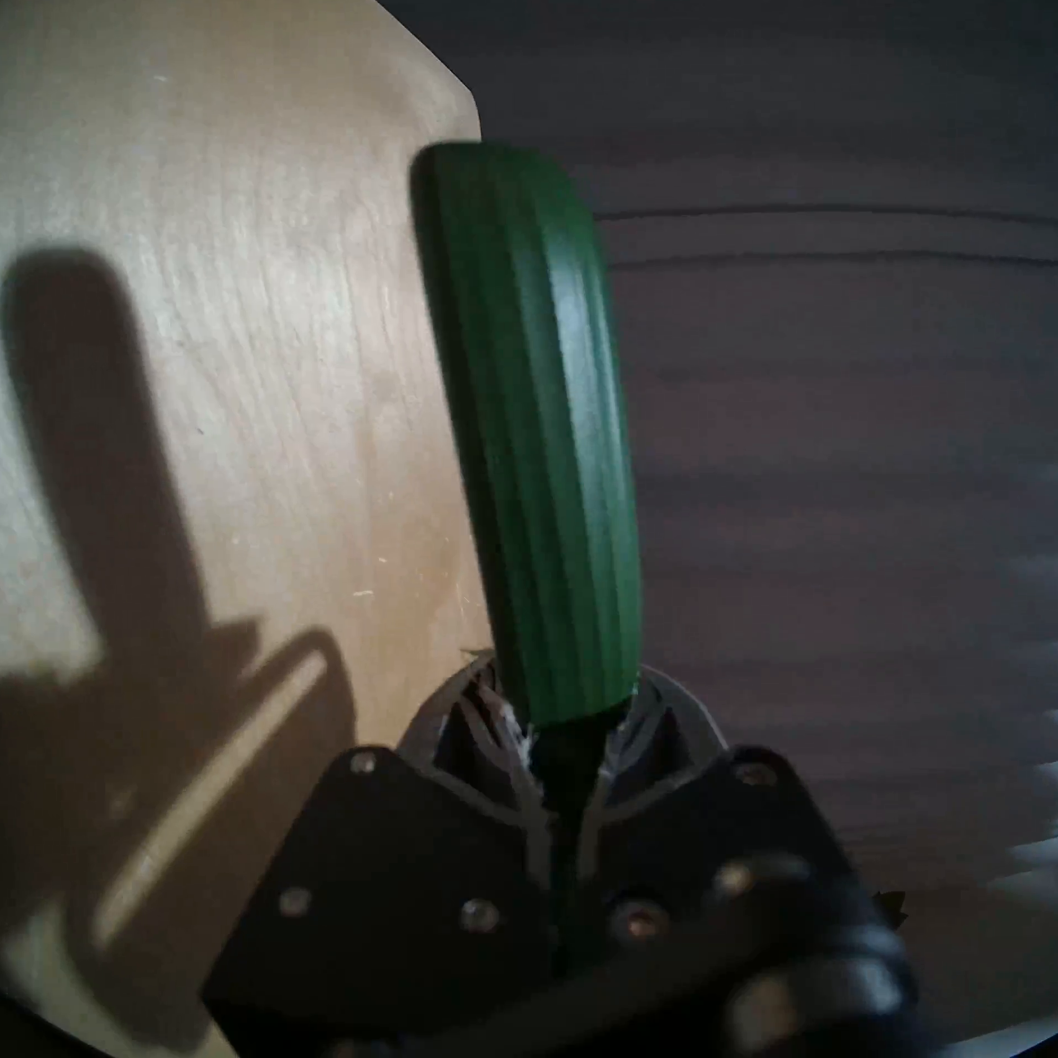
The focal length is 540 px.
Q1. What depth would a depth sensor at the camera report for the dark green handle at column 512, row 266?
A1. 6.7 cm

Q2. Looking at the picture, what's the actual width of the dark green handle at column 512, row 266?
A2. 2.4 cm

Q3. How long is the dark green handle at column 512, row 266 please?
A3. 8.8 cm

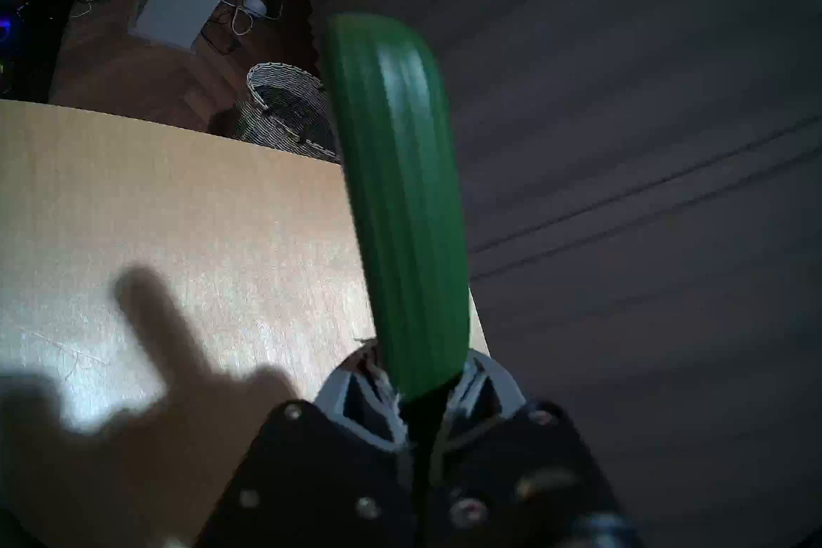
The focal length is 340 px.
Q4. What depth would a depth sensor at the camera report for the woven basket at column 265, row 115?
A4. 87.6 cm

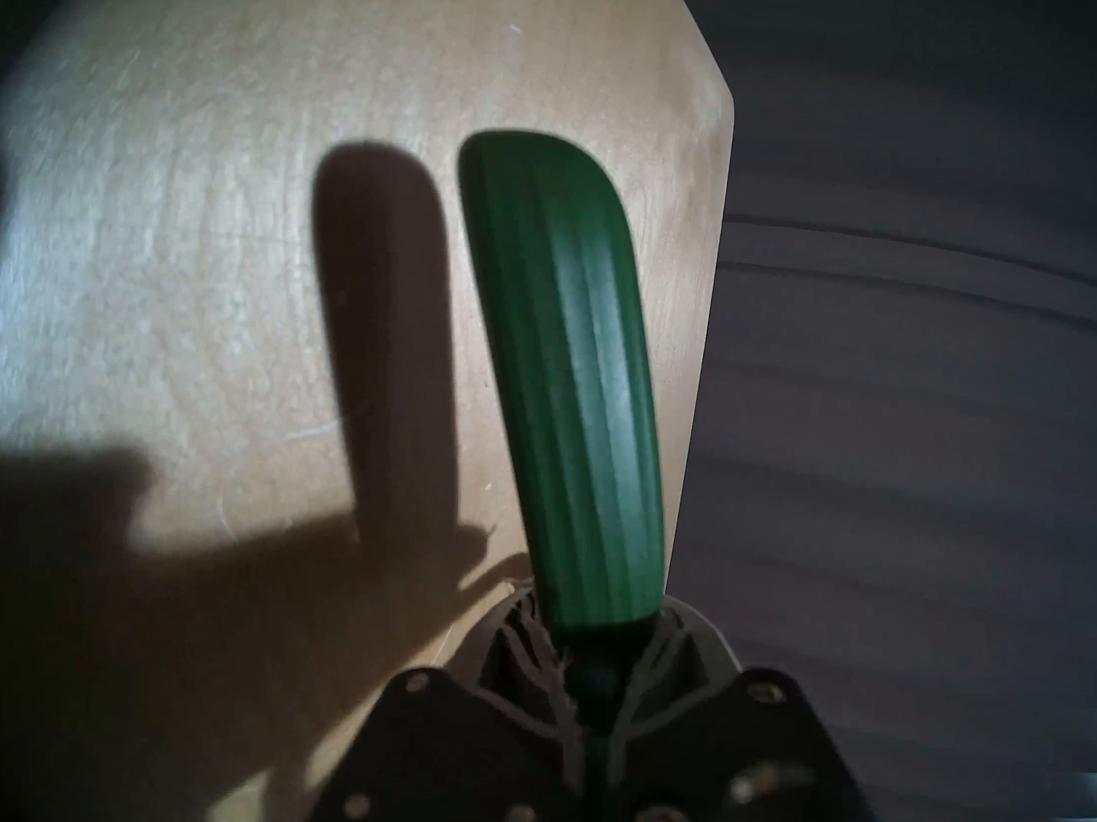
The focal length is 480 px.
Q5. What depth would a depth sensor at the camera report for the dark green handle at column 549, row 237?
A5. 6.8 cm

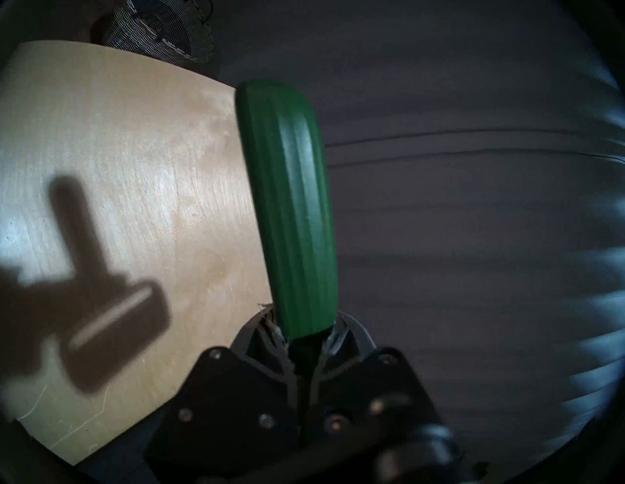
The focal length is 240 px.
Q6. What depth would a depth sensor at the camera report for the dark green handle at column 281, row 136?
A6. 6.8 cm

